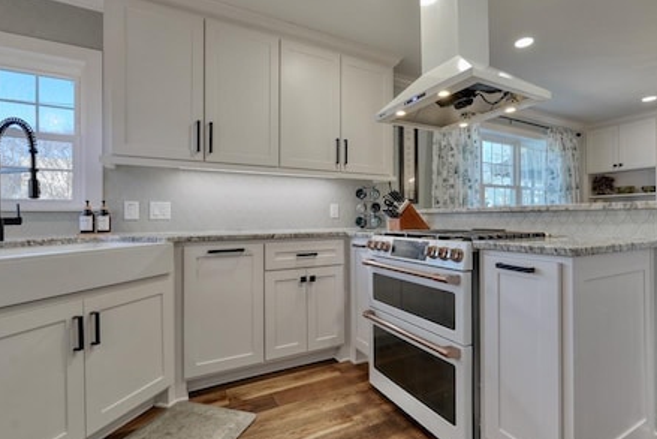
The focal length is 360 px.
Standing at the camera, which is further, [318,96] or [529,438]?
[318,96]

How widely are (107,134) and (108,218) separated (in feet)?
1.70

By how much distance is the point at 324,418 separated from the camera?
1.84m

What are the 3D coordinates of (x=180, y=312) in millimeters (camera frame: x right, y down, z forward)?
(-816, 518, 2089)

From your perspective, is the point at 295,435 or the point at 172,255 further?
the point at 172,255

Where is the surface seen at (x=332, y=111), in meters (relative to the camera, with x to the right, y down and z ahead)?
(0.05, -0.86, 2.85)

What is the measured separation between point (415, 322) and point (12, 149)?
2603 millimetres

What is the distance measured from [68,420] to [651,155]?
641 cm

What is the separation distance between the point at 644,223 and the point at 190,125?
250 centimetres

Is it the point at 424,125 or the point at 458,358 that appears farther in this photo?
the point at 424,125

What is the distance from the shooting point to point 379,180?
10.3 feet

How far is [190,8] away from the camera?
2.40 m

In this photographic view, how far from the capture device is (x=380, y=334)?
200cm

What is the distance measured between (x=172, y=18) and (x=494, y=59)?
2.67m

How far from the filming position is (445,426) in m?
1.52

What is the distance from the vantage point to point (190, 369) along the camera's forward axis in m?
2.10

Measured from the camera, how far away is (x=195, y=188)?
2702 mm

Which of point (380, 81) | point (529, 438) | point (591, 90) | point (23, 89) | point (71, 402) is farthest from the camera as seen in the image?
point (591, 90)

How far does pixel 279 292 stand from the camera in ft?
7.59

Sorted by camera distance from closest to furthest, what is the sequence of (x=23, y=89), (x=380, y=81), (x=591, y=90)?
(x=23, y=89) < (x=380, y=81) < (x=591, y=90)

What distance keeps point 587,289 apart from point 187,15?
2.67 m

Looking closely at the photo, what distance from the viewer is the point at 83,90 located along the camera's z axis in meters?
2.49

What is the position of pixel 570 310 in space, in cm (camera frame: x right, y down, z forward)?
(78, 29, 110)
